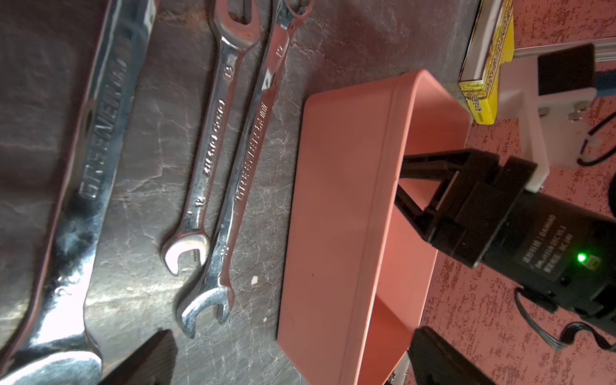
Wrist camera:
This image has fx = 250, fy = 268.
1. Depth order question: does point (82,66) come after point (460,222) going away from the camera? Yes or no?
no
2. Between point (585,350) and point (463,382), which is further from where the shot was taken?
point (585,350)
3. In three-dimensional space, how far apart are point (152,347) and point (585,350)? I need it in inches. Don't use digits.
thirty-four inches
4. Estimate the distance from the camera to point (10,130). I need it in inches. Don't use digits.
three inches
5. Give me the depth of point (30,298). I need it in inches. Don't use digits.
four inches
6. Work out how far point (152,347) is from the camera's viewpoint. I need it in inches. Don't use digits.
three inches
